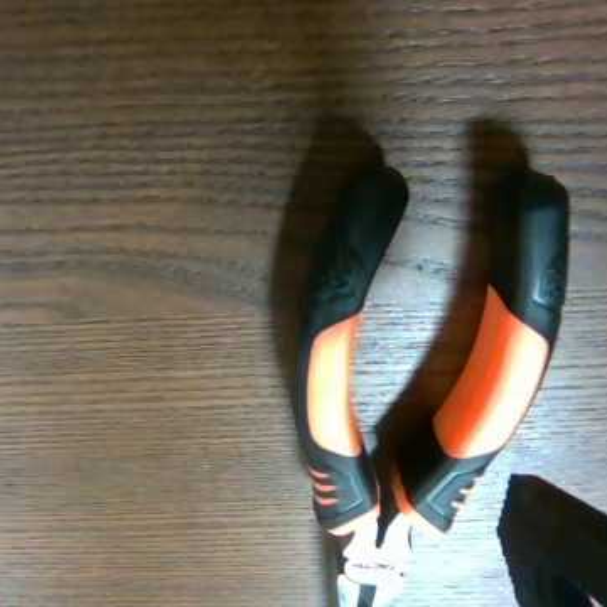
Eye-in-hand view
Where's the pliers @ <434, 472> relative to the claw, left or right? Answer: Right
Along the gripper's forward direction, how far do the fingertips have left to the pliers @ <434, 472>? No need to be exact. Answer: 1 inch
